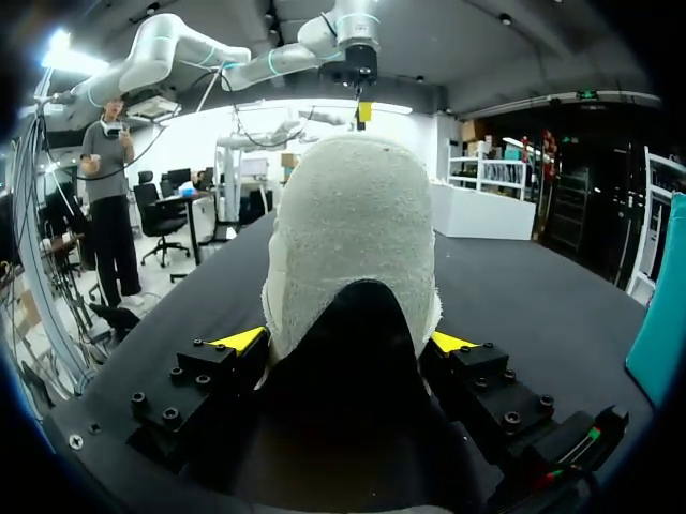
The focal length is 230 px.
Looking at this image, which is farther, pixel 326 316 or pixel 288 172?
pixel 288 172

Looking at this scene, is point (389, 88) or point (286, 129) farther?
point (389, 88)

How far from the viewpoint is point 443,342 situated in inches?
3.52

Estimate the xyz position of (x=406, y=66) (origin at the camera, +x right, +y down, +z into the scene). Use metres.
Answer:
(1.242, -3.736, 3.290)

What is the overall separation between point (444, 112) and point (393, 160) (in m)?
5.57

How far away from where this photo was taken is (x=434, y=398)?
0.09 meters

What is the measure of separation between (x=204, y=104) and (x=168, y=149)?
1361 mm

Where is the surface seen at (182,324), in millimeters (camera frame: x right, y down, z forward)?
(-130, 58, 142)

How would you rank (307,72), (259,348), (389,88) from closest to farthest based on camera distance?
(259,348), (307,72), (389,88)

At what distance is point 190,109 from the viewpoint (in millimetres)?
3523

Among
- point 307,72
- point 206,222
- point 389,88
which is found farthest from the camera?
point 389,88

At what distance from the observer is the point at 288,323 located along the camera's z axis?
3.20 inches

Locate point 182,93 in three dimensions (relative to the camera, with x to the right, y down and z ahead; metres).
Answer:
(-3.819, -3.759, 3.290)

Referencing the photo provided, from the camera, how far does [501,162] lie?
2.76 metres

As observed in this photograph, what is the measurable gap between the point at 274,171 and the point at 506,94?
186.35 inches

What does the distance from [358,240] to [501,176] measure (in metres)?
3.96

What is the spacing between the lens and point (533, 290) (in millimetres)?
207

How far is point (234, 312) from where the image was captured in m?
0.17

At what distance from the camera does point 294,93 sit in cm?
384.7

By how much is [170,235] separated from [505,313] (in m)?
3.95

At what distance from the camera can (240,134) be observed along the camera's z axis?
156.9cm

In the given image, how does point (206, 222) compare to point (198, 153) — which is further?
point (198, 153)

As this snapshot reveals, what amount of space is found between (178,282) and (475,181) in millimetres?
4675
